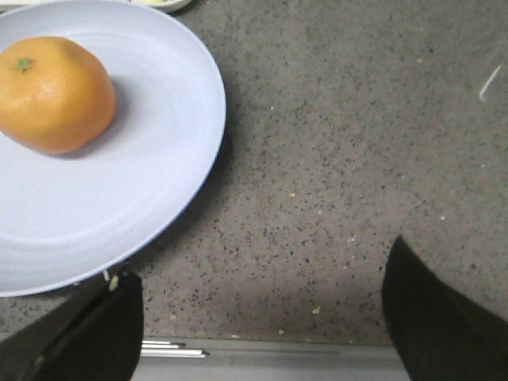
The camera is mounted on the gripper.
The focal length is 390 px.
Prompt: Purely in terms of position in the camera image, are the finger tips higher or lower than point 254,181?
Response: Lower

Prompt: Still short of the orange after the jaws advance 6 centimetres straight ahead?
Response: Yes

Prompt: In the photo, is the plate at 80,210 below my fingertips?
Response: No

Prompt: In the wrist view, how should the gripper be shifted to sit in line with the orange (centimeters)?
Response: 11 centimetres to the left, then 4 centimetres up

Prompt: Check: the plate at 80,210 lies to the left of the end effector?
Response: Yes

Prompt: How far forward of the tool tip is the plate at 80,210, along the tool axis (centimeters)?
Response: 13 centimetres

